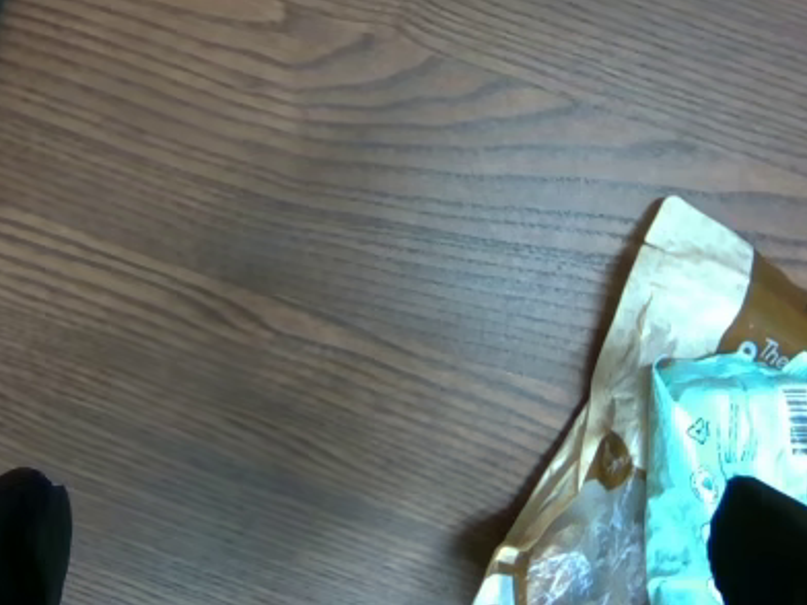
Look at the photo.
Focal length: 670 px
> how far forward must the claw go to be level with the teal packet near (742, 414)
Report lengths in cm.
12.1
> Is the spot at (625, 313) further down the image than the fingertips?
no
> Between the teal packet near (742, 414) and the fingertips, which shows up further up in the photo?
the teal packet near (742, 414)
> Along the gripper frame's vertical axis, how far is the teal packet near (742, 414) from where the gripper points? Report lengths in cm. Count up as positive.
-7.8
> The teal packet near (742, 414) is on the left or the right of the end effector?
right
